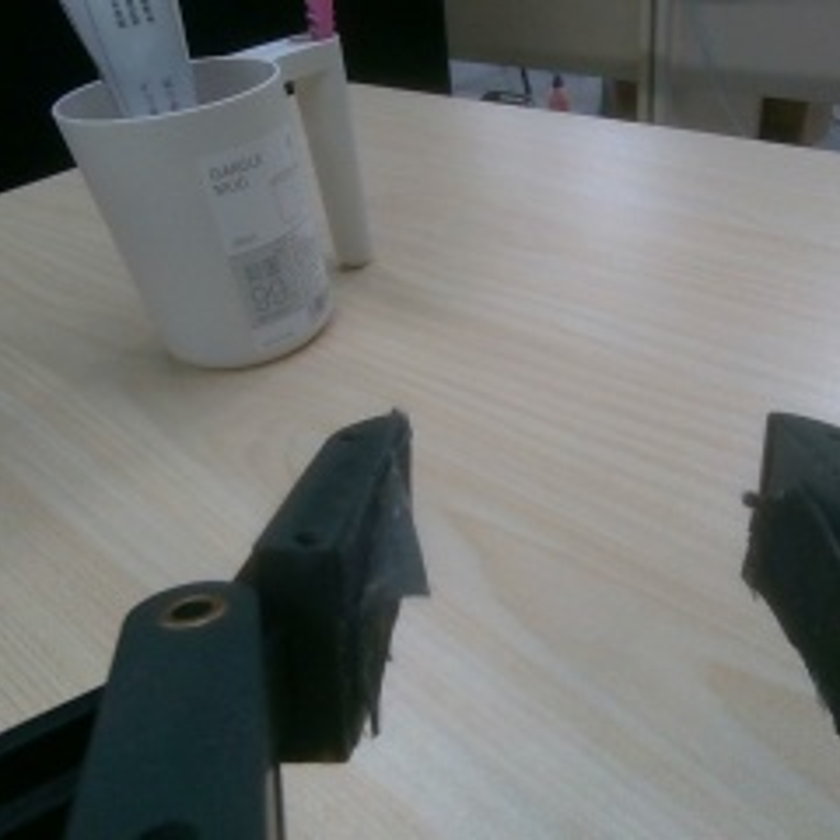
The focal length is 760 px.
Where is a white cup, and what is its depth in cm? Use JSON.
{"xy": [194, 173], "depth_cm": 24.3}
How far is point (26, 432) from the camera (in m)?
0.27
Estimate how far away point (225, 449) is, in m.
0.26
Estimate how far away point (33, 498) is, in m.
0.24
